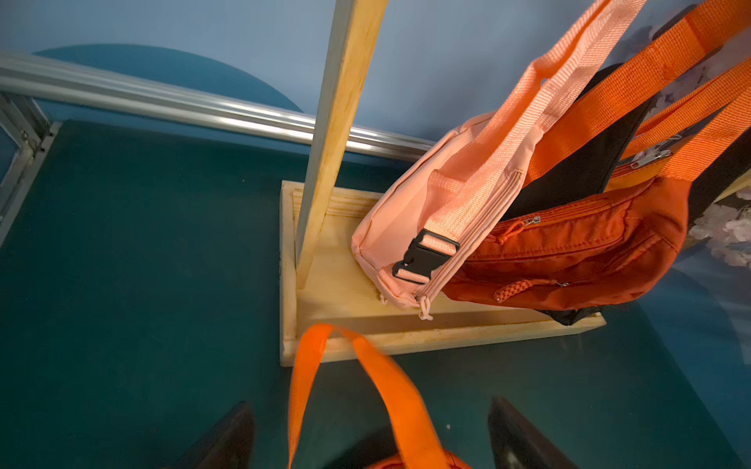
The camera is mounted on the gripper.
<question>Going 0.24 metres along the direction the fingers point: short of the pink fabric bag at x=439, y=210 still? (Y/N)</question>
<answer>N.</answer>
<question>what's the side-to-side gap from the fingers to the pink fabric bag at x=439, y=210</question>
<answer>6.1 centimetres right.</answer>
